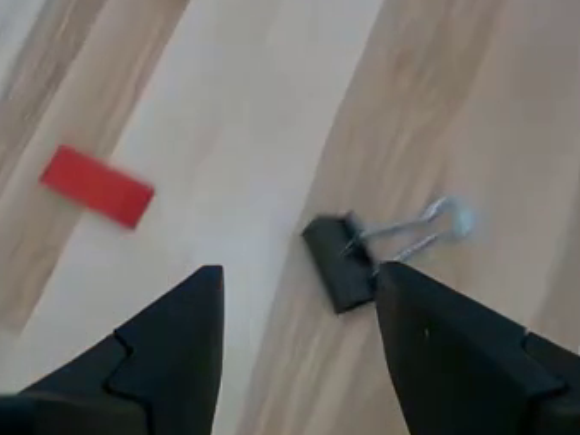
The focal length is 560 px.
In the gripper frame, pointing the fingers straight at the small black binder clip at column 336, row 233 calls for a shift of 2 cm to the right and 3 cm down.
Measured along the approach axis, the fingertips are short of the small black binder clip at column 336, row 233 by 9 cm.
